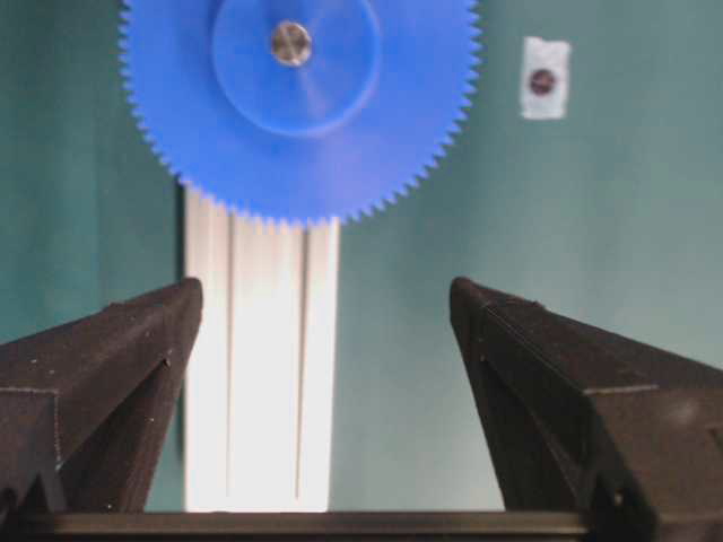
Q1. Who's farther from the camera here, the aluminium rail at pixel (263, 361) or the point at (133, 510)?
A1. aluminium rail at pixel (263, 361)

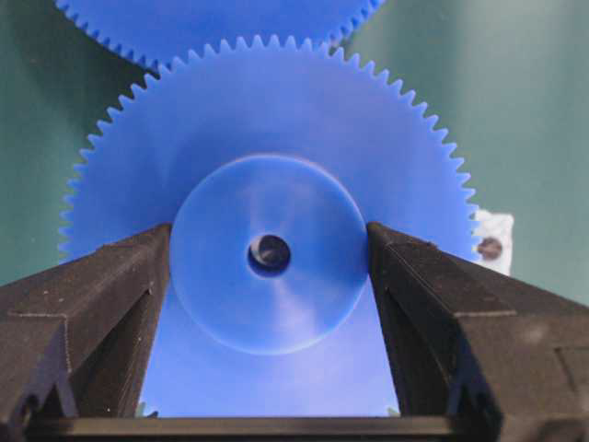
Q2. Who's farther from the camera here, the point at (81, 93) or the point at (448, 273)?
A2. point at (81, 93)

